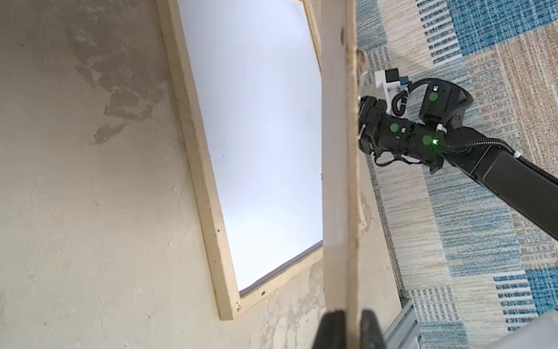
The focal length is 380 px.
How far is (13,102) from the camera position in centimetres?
34.1

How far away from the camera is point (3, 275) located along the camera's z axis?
1.060 feet

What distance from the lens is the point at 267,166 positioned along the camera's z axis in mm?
552

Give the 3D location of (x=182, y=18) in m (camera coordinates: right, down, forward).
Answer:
(-0.118, -0.186, 0.483)

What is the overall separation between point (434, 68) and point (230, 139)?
1.506 feet

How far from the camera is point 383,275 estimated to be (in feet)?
2.45

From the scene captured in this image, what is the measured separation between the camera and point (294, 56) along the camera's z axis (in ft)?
2.16

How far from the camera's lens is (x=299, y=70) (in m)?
0.66

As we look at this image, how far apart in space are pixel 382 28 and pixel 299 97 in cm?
29.1

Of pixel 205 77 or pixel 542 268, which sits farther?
pixel 542 268

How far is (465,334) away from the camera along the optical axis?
2.478 ft

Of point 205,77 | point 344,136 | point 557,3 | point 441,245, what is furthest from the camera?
point 441,245

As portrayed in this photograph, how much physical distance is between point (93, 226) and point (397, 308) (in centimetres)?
59.4

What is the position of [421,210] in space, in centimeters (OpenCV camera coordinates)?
(30.2, 7.1, 77.1)

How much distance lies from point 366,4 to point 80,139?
0.65 m

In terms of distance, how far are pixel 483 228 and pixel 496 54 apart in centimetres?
31.8

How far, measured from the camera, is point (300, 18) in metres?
0.70

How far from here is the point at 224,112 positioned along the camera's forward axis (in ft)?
1.67

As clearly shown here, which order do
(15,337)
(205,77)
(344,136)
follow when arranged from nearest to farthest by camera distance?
(344,136), (15,337), (205,77)

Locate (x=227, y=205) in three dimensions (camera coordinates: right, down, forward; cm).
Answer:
(-5.8, 3.2, 48.5)

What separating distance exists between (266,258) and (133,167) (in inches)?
7.89

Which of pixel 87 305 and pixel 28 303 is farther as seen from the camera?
pixel 87 305
